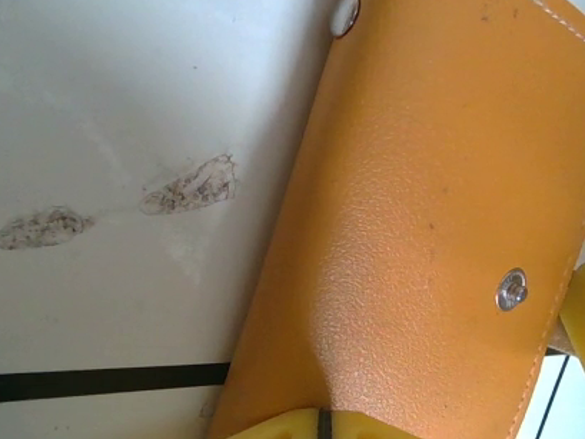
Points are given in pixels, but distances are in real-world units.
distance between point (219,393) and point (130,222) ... 0.036 m
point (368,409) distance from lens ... 0.095 m
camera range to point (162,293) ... 0.083 m
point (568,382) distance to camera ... 0.203 m
